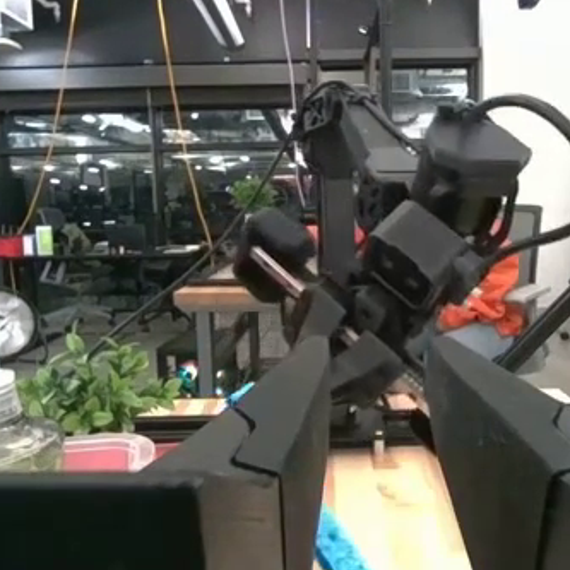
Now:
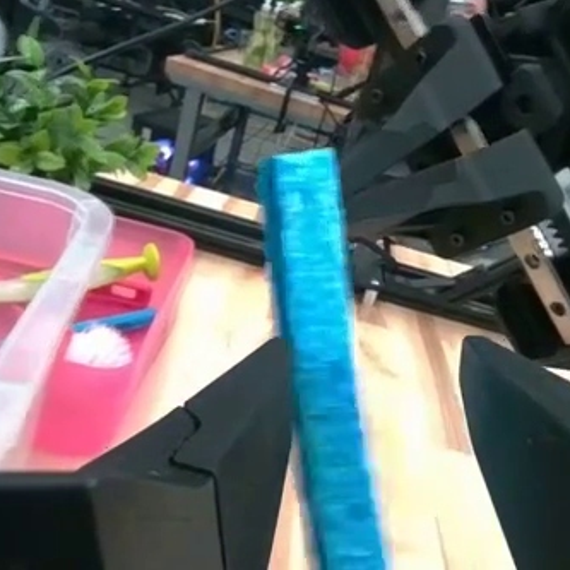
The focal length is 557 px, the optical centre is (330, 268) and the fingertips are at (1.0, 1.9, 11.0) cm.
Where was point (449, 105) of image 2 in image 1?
[321, 330]
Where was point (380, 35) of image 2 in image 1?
[284, 297]
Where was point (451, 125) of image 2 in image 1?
[331, 335]
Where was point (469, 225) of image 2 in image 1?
[365, 383]
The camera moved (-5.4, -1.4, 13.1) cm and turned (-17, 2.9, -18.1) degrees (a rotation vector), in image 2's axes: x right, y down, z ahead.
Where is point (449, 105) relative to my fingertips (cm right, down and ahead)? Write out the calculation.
Same point in image 1: (321, 330)
Lens distortion: small
Without the rotation = (321, 330) rotated by (17, -2.9, 18.1) degrees = (300, 155)
Disparity in x = 300 - 449 = -149 px
Pixels from centre = 300 - 330 = -30 px
Depth = (focal length × move right - pixels from centre × move ahead) / disparity = (557 × (-5.4) - (-30) × 13.1) / (-149) = (-3007.8 - (-393)) / (-149) = -2614.8 / (-149) = 17.5 cm
Right of the camera = (x - centre x) × depth / focal length = (449 - 330) × 17.5 / 557 = 3.7 cm
Down from the camera = (y - centre y) × depth / focal length = (105 - 268) × 17.5 / 557 = -5.1 cm
Offset = (right, down, depth) - fingertips = (3.7, -5.1, 17.5) - (1.0, 1.9, 11.0) = (2.7, -7.0, 6.5) cm
Between the fingers? no
